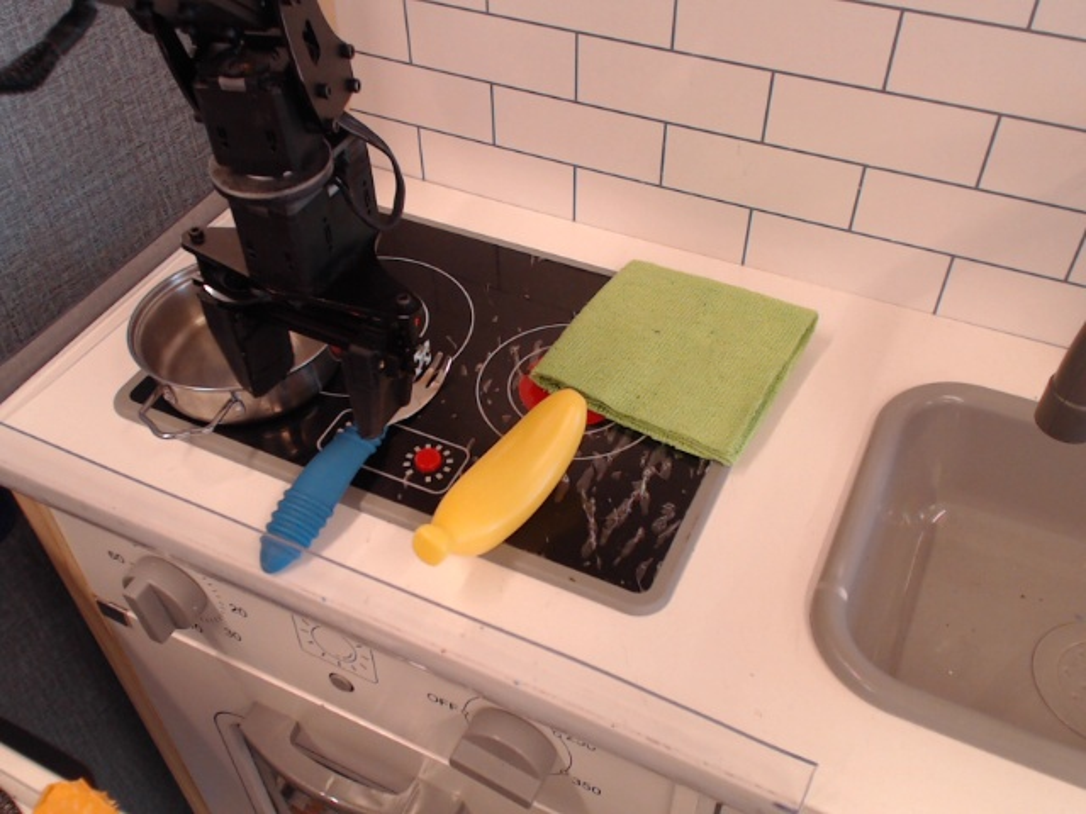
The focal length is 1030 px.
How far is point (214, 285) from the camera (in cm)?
38.7
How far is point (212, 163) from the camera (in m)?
0.336
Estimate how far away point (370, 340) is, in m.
0.362
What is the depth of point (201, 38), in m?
0.323
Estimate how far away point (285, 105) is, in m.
0.312
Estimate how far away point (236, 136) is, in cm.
32.0
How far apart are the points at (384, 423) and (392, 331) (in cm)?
4.1
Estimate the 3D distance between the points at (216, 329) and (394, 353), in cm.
7.8
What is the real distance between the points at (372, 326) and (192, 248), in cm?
7.8
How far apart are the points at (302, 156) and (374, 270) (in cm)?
5.2
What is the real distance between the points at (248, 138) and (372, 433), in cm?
12.0
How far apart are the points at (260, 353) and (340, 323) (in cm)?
5.2
